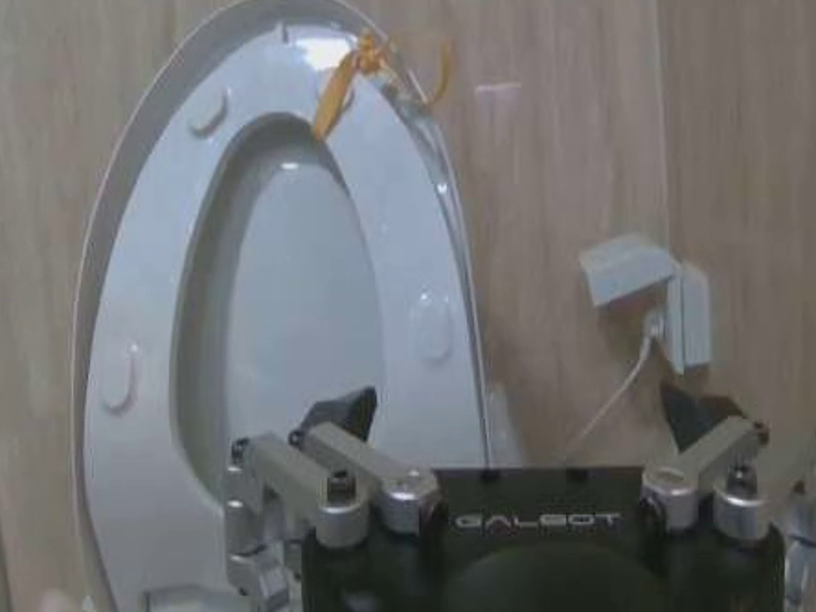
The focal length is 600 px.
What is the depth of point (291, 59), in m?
0.619
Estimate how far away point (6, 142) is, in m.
0.861
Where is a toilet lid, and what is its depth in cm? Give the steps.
Position in the image: (274, 269)
Endpoints: (77, 329), (467, 278)
Size in the image = √((467 − 77)² + (329 − 278)²) = 393 px
Real size ≈ 37.9 cm
Depth = focal length × real size / size in the image = 600 × 37.9 / 393 = 57.9 cm
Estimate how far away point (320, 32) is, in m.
0.632
